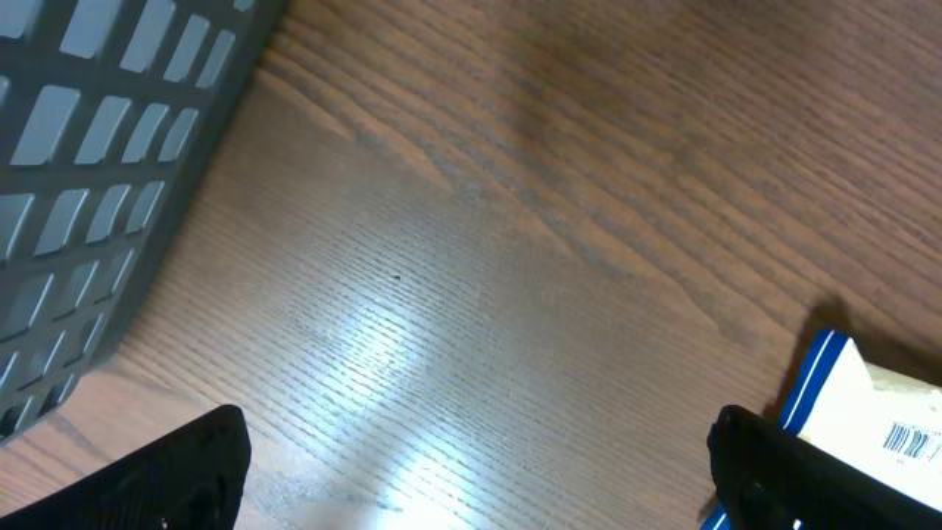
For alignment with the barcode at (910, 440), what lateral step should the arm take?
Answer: 0.239 m right
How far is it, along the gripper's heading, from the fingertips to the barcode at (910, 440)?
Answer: 0.121 m
